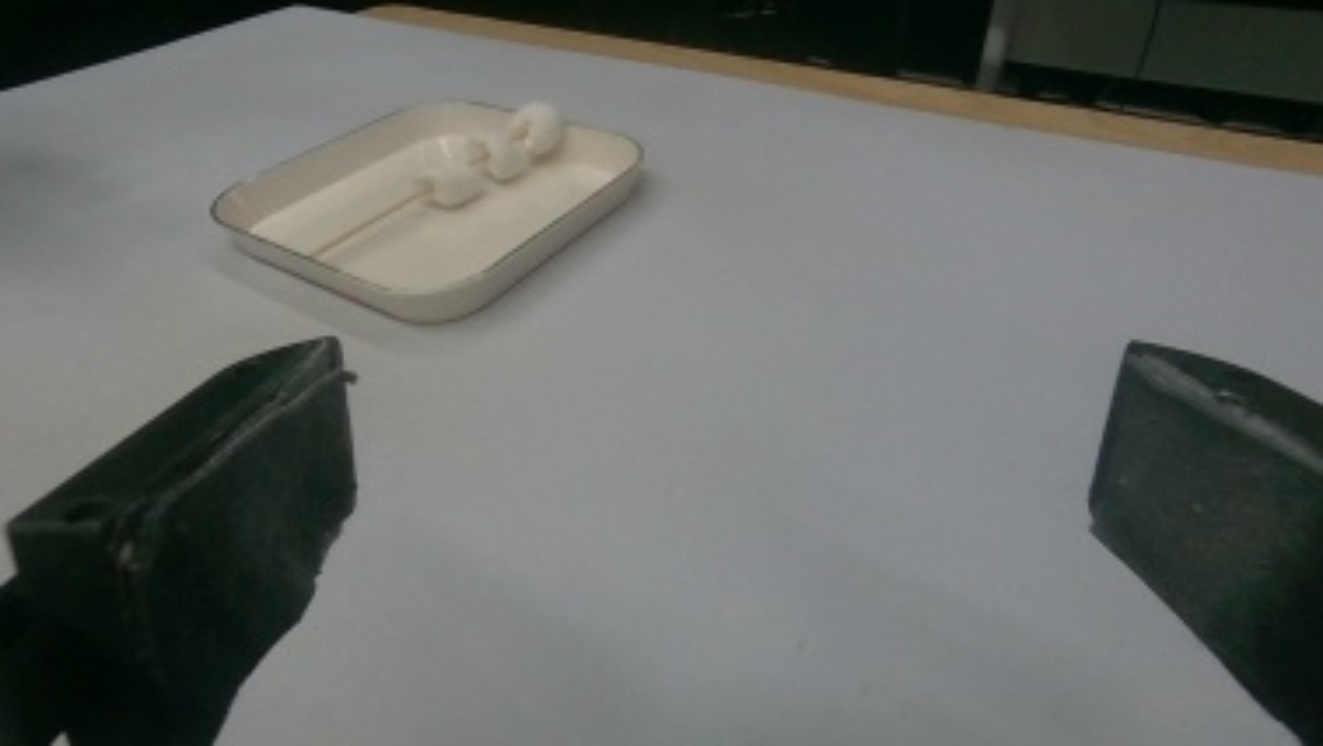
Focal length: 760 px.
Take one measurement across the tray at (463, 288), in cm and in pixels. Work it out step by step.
True size ≈ 15.6 cm
Edges: (291, 275), (608, 134)
Apparent size = √((608 − 291)² + (275 − 134)²) = 347 px
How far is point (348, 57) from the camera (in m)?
0.54
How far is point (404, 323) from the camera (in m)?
0.28
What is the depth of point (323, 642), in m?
0.18
